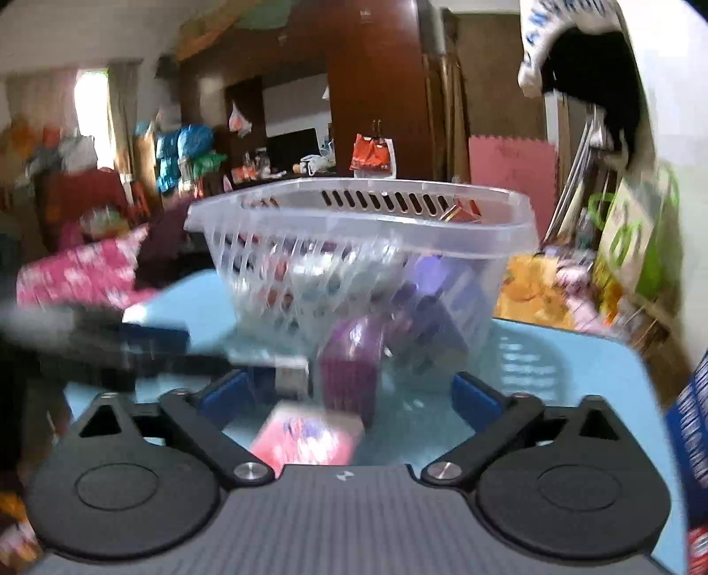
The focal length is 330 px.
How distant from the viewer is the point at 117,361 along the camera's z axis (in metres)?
0.123

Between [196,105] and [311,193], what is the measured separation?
3590 mm

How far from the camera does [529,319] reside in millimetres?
703

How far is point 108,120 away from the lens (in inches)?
102.03

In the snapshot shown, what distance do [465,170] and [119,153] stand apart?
3648 millimetres

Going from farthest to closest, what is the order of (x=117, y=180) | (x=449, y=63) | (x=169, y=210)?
1. (x=117, y=180)
2. (x=449, y=63)
3. (x=169, y=210)

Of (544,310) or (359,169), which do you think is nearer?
(544,310)

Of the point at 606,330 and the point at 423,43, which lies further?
the point at 423,43

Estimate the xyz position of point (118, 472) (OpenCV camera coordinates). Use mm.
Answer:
(-45, 34, 45)

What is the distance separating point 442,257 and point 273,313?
0.159 metres

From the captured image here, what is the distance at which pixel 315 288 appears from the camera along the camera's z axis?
236mm

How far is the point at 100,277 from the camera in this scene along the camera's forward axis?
3.930 ft

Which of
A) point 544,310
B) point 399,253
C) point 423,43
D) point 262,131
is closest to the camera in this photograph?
point 399,253

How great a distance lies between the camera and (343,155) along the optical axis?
8.110 ft

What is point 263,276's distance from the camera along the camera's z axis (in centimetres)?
25.8

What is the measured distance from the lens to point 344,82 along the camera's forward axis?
220.1 cm

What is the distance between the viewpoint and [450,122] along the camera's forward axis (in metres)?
2.281

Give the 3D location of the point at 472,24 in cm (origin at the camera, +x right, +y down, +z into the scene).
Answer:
(105.2, -232.4, 195.4)

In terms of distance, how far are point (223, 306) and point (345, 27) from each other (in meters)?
2.652

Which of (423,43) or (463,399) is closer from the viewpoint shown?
(463,399)

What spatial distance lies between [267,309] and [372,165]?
229.1 cm

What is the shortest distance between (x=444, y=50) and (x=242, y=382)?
10.064 ft

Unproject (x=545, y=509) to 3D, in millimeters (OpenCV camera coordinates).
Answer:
(33, 36, 39)
